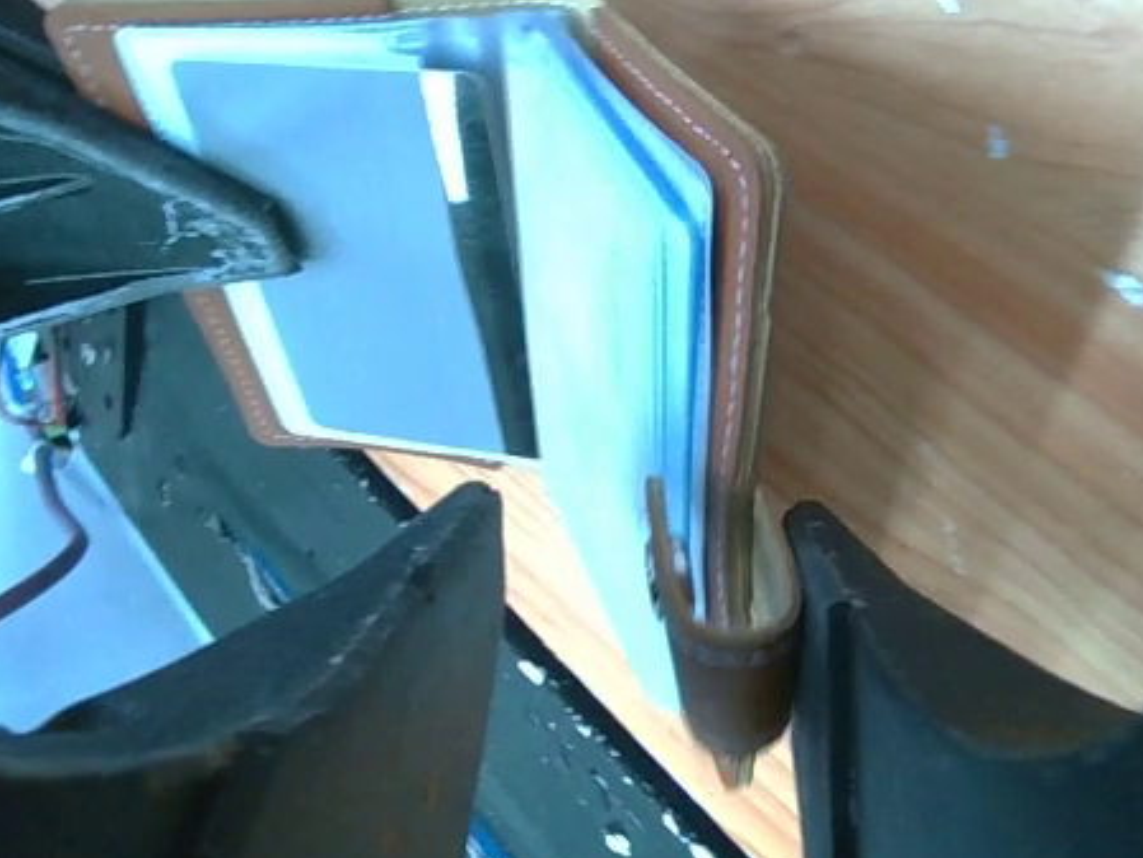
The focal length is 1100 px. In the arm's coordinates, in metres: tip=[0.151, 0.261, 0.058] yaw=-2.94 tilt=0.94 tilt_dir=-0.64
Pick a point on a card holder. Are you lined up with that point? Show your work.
Card holder: pixel (726, 627)
Going straight down, the gripper lands at: (650, 505)
Gap right in the picture ≈ 0.025 m
Gap up in the picture ≈ -0.006 m
Picture right, in the arm's axes = (cos(yaw), sin(yaw)) = (cos(-2.94), sin(-2.94)) = (-0.980, -0.200)
Picture up, in the arm's axes = (-sin(yaw), cos(yaw)) = (0.200, -0.980)
Move = gap right * picture right + gap up * picture up = 0.025 * (-0.980, -0.200) + (-0.006) * (0.200, -0.980) = (-0.026, 0.001) m
New position = tip + move = (0.151, 0.261) + (-0.026, 0.001) = (0.125, 0.262) m
Distance to move = sqrt((-0.026)^2 + 0.001^2) = 0.026 m
Lined up (within 0.02 m)? 0.026 >= 0.02, so no
